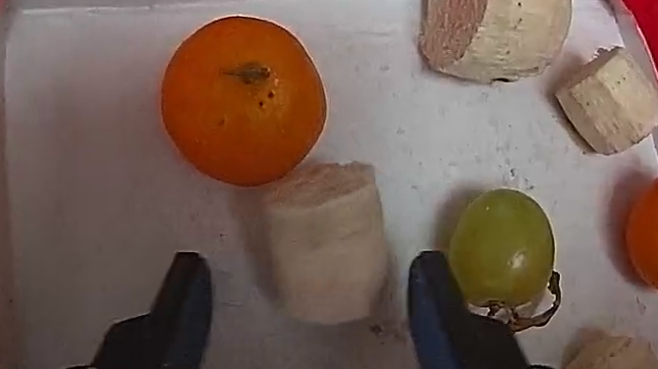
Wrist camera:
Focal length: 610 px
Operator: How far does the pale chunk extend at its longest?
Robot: 36 mm.
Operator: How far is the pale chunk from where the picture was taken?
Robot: 125 mm.
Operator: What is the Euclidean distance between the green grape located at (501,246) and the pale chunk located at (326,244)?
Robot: 39 mm.
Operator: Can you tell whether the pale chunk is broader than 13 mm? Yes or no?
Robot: Yes.
